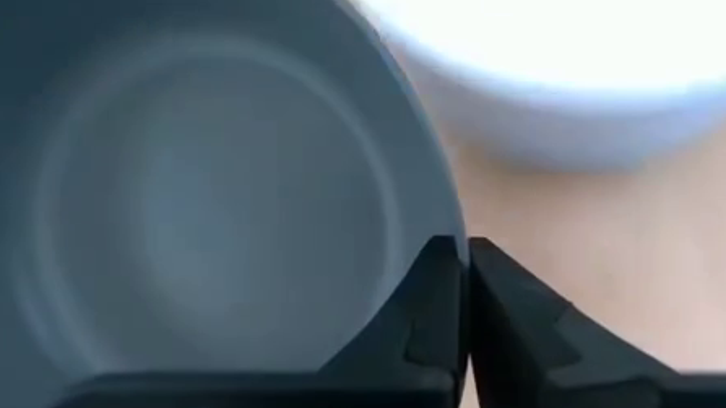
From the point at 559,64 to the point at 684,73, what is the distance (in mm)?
33

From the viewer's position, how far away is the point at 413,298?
0.076 meters

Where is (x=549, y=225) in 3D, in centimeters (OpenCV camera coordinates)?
(9.3, 1.0, 25.6)

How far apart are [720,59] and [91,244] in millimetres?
185

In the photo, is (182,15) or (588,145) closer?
(182,15)

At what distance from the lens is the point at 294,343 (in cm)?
15.2

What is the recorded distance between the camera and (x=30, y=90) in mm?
147

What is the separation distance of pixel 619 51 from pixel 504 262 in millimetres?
87

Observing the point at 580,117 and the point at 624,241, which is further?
the point at 624,241

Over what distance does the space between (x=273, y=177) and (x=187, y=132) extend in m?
0.028

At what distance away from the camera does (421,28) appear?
15.8cm

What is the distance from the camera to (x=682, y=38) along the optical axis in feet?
0.444

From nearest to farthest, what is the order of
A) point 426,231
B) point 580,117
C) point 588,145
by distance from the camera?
point 426,231 → point 580,117 → point 588,145

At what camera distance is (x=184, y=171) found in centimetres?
15.3

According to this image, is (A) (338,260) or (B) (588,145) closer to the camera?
(A) (338,260)

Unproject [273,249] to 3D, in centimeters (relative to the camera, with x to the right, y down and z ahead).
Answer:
(-2.5, 1.3, 15.1)

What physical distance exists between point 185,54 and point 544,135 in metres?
0.116

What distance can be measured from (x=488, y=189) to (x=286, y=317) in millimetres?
148

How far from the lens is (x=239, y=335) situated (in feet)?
0.508

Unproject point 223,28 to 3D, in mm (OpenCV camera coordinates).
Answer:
(-36, -46, 138)

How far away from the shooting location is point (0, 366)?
0.154 meters

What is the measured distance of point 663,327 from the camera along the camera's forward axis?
23.8 cm

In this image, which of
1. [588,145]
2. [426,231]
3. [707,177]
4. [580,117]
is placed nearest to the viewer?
[426,231]
